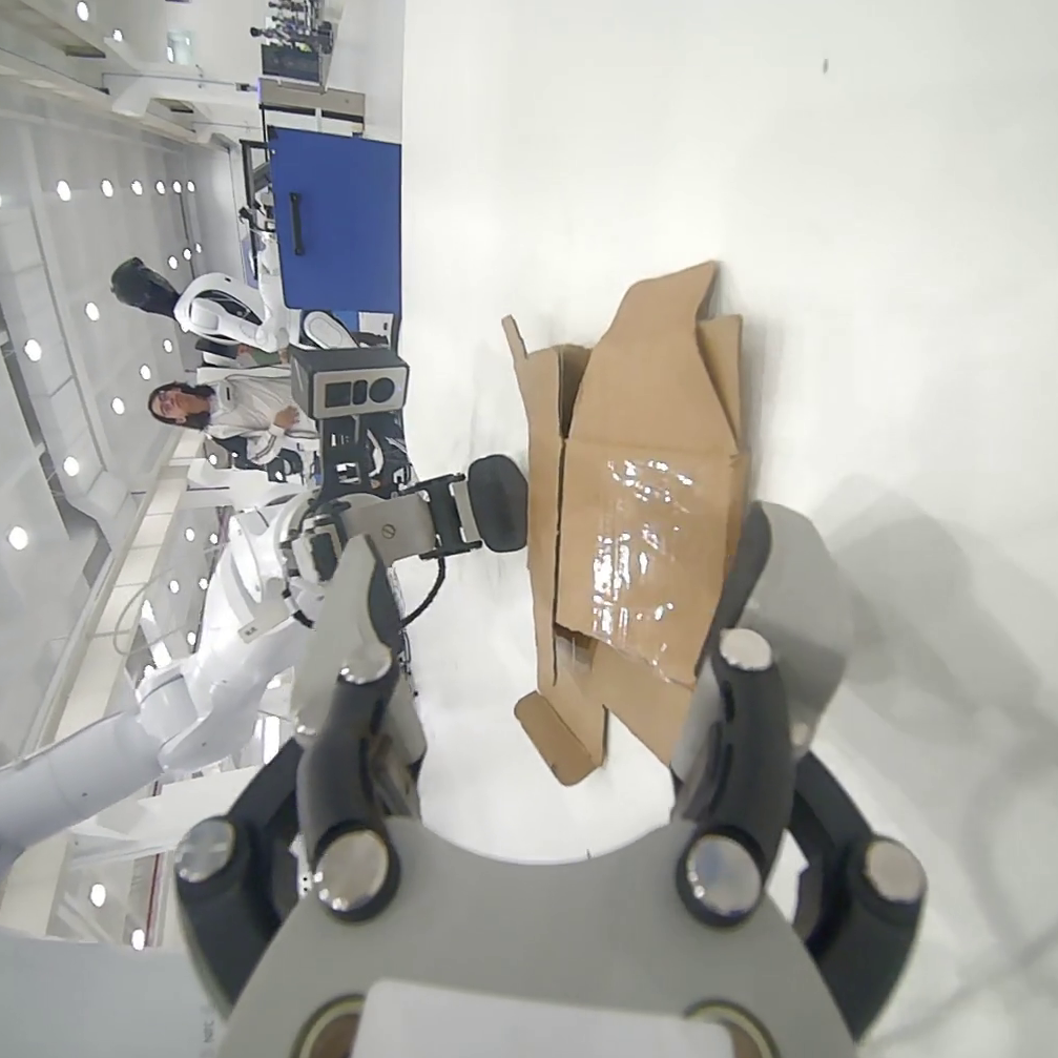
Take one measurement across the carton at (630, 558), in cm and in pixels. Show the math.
Physical size ≈ 16.4 cm
Endpoints: (623, 299), (636, 735)
Size in pixels = √((636 − 623)² + (735 − 299)²) = 436 px
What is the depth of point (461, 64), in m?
0.34
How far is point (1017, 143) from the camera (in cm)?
8.1
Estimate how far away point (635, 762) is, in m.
0.21
